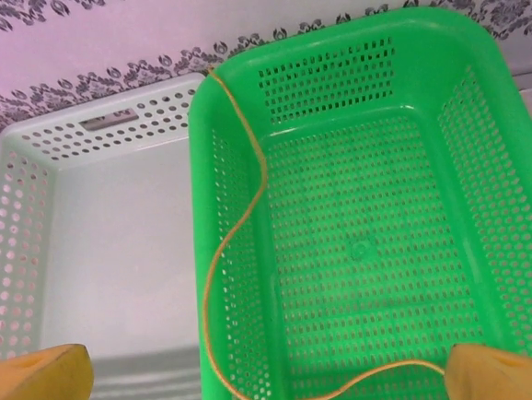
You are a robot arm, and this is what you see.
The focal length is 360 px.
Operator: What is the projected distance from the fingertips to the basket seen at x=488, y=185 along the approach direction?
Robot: about 21.5 cm
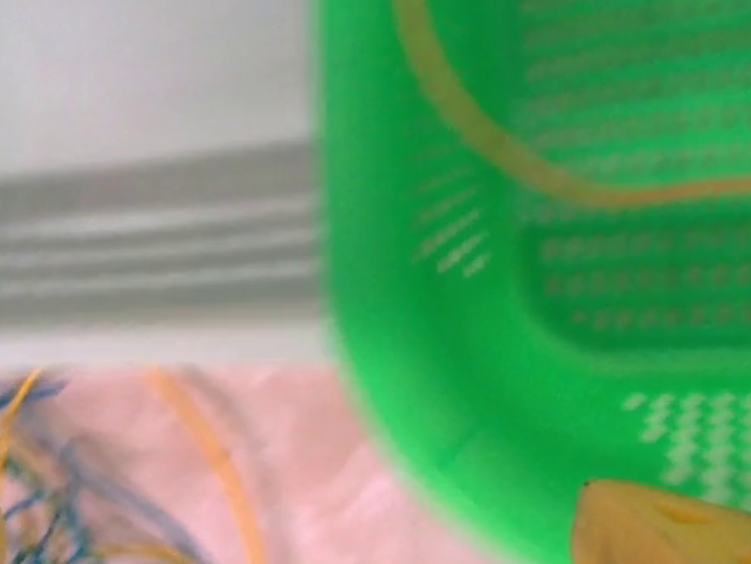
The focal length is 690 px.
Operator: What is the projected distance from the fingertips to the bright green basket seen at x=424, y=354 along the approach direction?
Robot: about 4.8 cm
